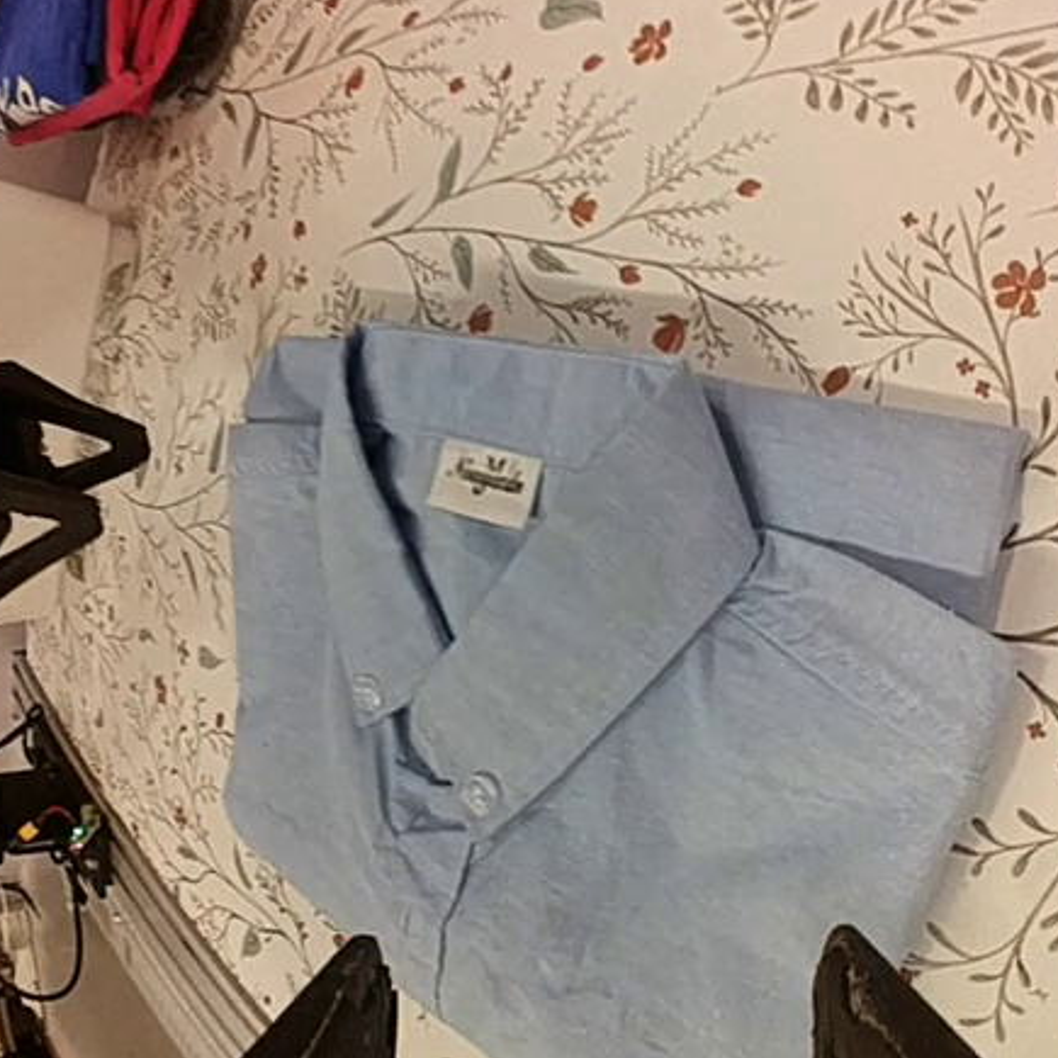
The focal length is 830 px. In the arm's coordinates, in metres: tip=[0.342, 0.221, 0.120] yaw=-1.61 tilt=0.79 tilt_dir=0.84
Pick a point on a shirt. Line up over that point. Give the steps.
Shirt: at (611, 701)
Where the gripper would land: (867, 794)
Gap right in the picture ≈ -0.063 m
Gap up in the picture ≈ 0.019 m
Picture right, in the arm's axes = (cos(yaw), sin(yaw)) = (cos(-1.61), sin(-1.61)) = (-0.039, -0.999)
Picture up, in the arm's axes = (-sin(yaw), cos(yaw)) = (0.999, -0.039)
Move = gap right × picture right + gap up × picture up = -0.063 × (-0.039, -0.999) + 0.019 × (0.999, -0.039) = (0.021, 0.062) m
Target = tip + move = (0.342, 0.221) + (0.021, 0.062) = (0.363, 0.283) m
Length of the move = √(0.021² + 0.062²) = 0.065 m
Lined up already (within 0.02 m)? 0.065 ≥ 0.02, so no
